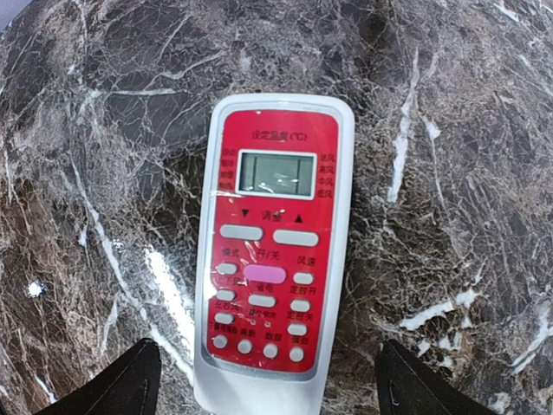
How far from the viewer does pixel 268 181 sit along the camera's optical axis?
4.03 inches

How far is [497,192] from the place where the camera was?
0.380 feet

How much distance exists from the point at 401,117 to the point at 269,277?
94 mm

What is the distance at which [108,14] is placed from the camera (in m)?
0.166

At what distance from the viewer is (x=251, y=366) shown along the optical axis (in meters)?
0.100

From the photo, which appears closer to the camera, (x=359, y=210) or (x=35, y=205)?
(x=359, y=210)

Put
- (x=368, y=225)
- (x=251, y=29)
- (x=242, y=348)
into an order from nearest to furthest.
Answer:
(x=242, y=348), (x=368, y=225), (x=251, y=29)

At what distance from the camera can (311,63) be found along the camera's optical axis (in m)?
0.136

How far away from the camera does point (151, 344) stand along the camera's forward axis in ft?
0.290

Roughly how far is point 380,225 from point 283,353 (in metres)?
0.066

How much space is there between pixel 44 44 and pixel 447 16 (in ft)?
1.004

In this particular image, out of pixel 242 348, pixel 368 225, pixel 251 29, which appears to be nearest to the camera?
pixel 242 348

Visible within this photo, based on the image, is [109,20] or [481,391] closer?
[481,391]

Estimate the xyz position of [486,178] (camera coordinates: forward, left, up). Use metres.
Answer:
(0.117, -0.101, 0.014)

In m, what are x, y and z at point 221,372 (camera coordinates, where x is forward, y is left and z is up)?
(0.103, 0.021, -0.065)

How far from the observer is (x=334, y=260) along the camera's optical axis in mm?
98

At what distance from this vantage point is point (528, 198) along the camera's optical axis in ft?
0.370

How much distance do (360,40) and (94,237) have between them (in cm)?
17.6

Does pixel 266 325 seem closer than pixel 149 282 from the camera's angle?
Yes

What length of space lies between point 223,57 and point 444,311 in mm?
166

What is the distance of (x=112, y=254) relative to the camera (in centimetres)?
13.6

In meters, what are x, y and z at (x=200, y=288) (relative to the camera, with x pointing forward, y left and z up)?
(0.106, 0.028, -0.031)

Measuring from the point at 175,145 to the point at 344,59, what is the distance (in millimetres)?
95
